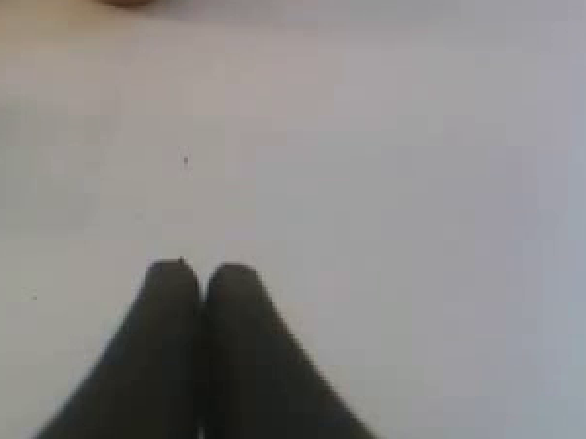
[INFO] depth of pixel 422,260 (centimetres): 36.2
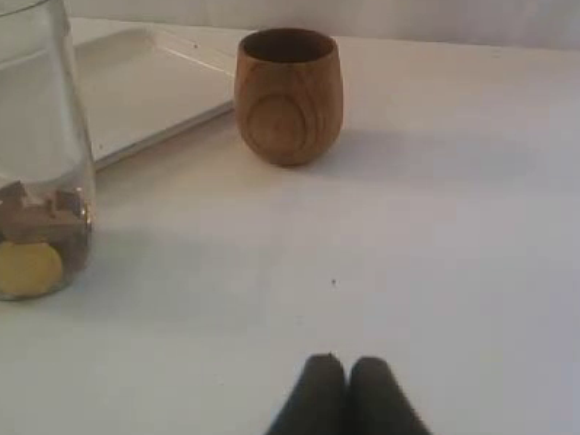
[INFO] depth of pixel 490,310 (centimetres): 37.1
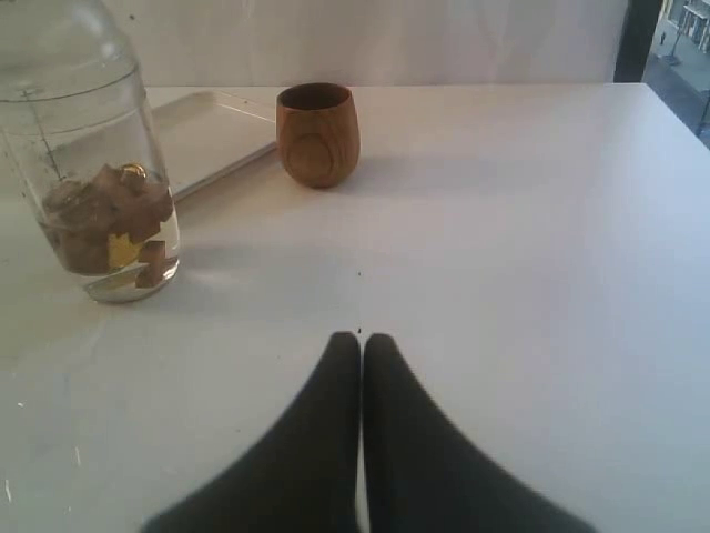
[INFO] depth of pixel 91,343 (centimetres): 36.1
